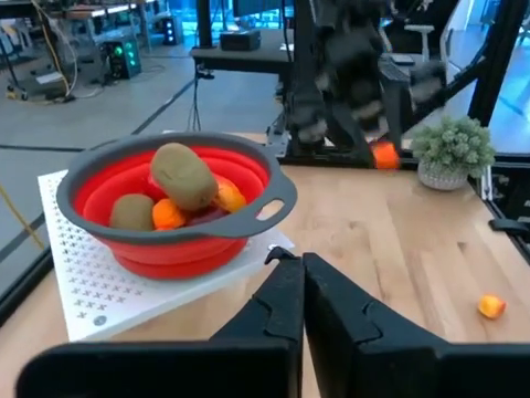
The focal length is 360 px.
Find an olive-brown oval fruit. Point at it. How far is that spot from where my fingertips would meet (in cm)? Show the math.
Where the fingertips would meet: at (298, 265), depth ≈ 11.0 cm
Olive-brown oval fruit: at (182, 175), depth ≈ 31.2 cm
Forward = object depth - fingertip depth = 31.2 - 11.0 = 20.2 cm
Right of the fingertips ≈ -8.2 cm
Down from the fingertips ≈ -4.3 cm
Total distance = √(forward² + right² + down²) = √(20.2² + (-8.2)² + (-4.3)²) = 22.2 cm
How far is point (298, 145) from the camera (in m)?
0.819
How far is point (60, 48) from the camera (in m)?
4.291
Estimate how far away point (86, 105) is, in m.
3.774
